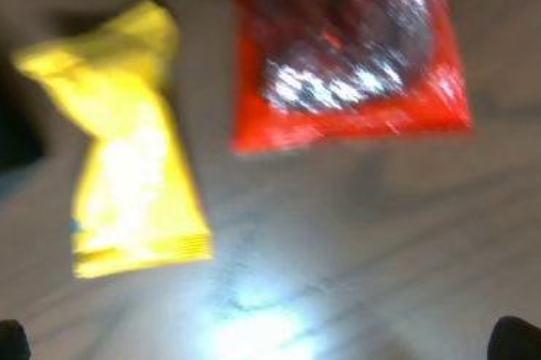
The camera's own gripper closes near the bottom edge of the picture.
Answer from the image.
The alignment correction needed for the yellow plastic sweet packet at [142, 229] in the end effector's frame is 0.05 metres left and 0.05 metres down.
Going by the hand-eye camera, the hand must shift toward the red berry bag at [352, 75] up.
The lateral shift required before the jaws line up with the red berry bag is 0.04 metres right.
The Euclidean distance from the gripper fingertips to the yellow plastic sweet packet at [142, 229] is 0.15 metres.
